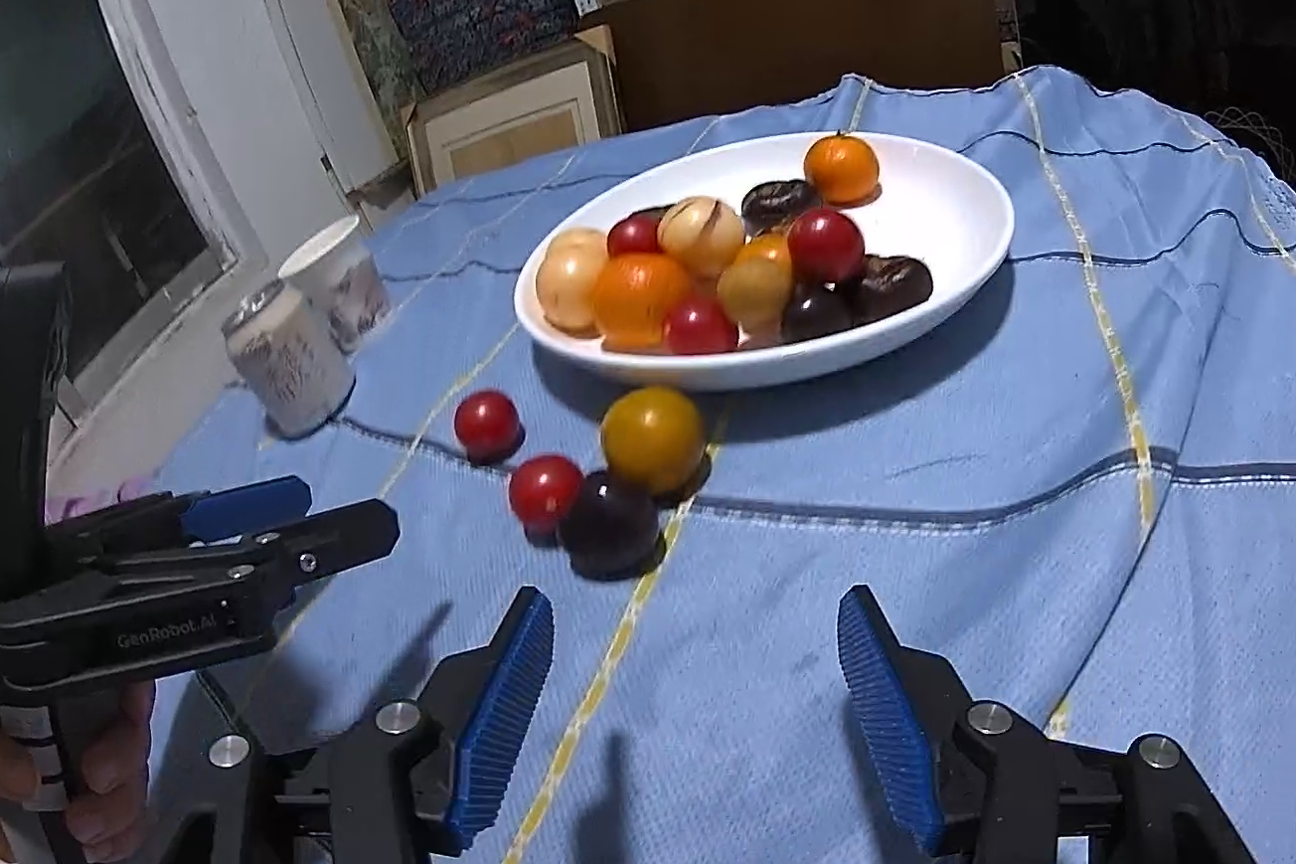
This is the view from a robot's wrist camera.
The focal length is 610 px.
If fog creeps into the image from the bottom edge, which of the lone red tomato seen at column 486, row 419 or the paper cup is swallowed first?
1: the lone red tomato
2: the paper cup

1

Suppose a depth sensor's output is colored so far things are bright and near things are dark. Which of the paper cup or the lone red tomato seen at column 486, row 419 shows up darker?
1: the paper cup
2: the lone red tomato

2

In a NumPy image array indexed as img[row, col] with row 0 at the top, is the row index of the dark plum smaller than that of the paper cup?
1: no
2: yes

1

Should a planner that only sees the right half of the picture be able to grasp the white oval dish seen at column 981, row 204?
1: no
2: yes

2

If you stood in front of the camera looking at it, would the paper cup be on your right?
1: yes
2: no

1

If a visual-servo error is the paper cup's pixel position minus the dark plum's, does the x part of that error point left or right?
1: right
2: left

2

